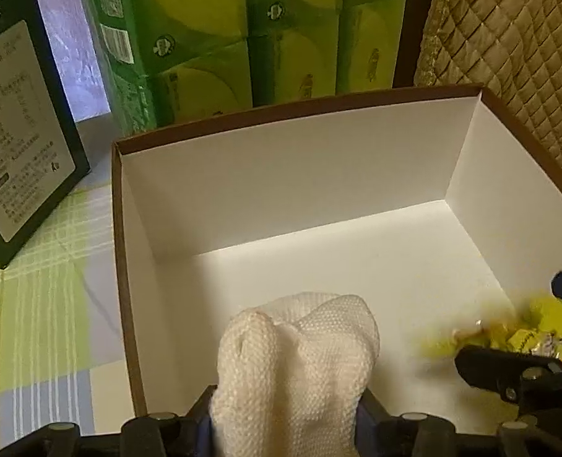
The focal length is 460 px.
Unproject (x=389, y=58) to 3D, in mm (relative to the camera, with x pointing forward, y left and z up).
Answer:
(403, -98, 160)

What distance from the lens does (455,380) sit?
27.4 cm

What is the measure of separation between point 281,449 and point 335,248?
0.748 ft

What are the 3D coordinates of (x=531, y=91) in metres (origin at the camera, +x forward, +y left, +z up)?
(0.550, -0.339, 0.198)

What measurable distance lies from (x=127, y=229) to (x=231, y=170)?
0.275 feet

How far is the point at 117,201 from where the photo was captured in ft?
0.725

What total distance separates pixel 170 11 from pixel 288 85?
0.122 meters

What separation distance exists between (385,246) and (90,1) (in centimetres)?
27.1

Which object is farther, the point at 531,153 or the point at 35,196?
the point at 35,196

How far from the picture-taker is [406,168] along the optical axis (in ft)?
1.086

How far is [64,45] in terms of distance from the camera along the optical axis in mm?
996

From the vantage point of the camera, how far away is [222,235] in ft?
1.073

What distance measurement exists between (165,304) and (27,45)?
0.215m

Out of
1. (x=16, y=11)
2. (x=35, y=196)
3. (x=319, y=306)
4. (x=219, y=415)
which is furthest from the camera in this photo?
(x=35, y=196)

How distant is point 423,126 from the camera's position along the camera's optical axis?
0.993 feet

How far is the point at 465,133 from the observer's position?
0.320 metres

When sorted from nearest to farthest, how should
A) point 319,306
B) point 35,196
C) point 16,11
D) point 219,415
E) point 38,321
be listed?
point 219,415, point 319,306, point 16,11, point 38,321, point 35,196

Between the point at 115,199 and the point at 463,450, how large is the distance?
0.193 metres

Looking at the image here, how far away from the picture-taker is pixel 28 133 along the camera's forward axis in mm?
313

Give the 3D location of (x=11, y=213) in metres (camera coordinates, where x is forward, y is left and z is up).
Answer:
(0.323, 0.213, 0.017)

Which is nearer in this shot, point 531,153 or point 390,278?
point 531,153

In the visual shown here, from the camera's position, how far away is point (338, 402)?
13.3 cm

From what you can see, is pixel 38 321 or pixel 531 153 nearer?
pixel 531 153
